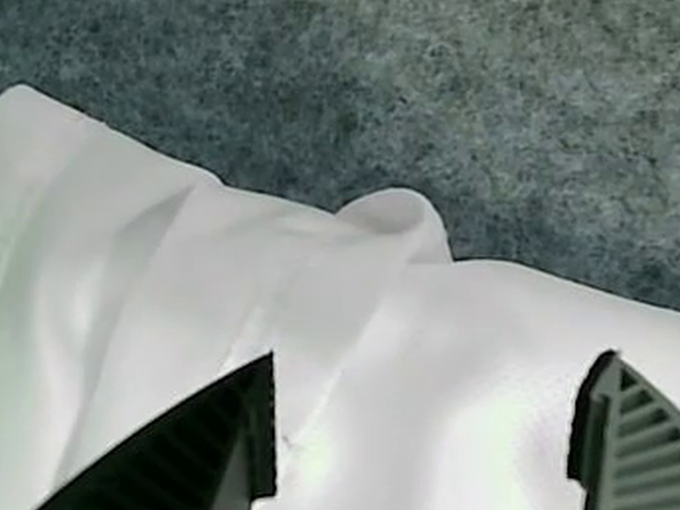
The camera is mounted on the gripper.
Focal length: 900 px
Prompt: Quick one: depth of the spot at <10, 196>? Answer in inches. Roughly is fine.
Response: 6 in

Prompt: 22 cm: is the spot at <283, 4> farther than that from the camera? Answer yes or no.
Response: no

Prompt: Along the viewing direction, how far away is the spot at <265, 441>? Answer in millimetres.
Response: 125 mm

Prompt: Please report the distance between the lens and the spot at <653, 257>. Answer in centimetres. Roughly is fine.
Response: 17 cm

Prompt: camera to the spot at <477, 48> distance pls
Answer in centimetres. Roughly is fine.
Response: 17 cm

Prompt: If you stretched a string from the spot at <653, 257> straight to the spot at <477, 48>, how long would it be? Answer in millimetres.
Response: 52 mm

